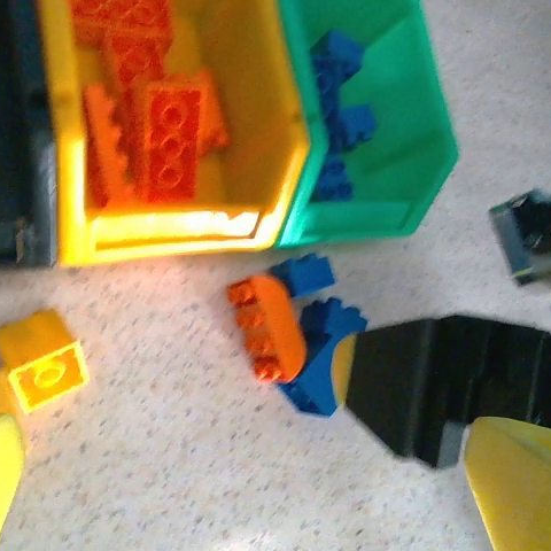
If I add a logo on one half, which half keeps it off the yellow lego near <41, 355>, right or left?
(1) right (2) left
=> 1
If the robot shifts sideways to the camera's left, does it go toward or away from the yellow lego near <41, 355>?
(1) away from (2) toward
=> 2
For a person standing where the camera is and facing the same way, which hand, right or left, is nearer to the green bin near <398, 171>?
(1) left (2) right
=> 2
